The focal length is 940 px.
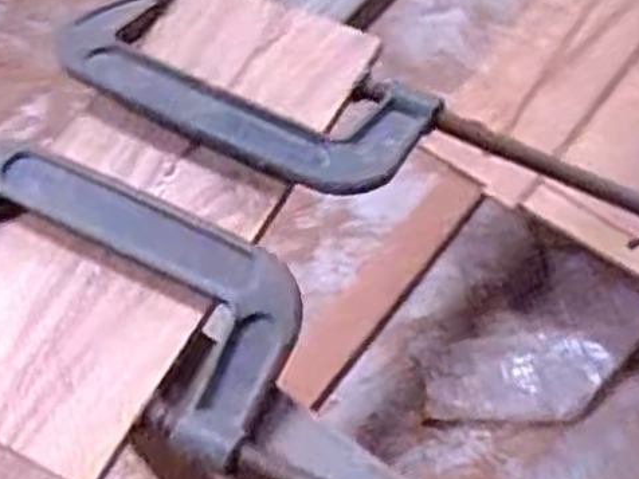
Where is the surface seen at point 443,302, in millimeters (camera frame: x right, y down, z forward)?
(179, 91, 1353)

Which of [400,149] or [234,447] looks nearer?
[234,447]

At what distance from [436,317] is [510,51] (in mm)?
388

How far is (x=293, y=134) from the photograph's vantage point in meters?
0.566

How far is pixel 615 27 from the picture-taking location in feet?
4.243

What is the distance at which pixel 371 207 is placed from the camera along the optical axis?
1.401 metres

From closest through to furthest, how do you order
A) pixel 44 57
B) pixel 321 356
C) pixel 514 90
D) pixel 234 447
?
pixel 234 447 → pixel 321 356 → pixel 514 90 → pixel 44 57

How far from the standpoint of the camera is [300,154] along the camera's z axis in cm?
56.2

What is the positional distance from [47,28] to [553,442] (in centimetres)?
103.1

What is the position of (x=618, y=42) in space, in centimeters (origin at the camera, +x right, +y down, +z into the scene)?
(41.0, -27.1, 127.8)

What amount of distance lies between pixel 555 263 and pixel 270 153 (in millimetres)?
889

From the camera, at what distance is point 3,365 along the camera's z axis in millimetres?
515

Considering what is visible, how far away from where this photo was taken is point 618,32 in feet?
4.221

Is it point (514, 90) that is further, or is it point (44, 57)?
point (44, 57)

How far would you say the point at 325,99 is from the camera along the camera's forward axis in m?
0.605

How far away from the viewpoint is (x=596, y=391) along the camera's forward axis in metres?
1.236

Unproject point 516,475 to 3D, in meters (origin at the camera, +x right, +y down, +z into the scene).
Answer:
(0.254, 0.305, 1.213)

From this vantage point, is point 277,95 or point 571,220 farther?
point 571,220

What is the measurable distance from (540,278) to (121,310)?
3.075 ft

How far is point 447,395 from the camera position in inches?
49.25

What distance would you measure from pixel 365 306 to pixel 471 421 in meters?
0.230

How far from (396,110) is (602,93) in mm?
744

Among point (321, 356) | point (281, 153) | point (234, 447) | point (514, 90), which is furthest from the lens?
point (514, 90)
